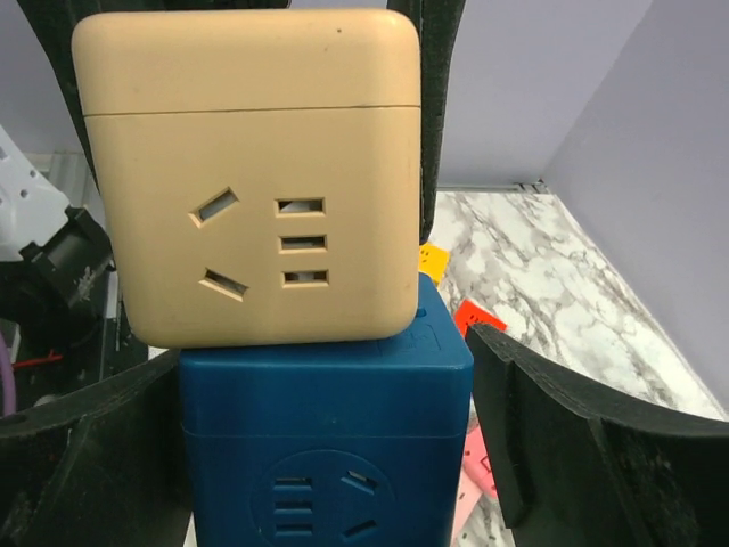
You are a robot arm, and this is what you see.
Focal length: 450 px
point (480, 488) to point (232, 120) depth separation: 35cm
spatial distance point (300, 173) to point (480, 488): 42cm
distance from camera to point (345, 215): 8cm
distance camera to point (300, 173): 7cm
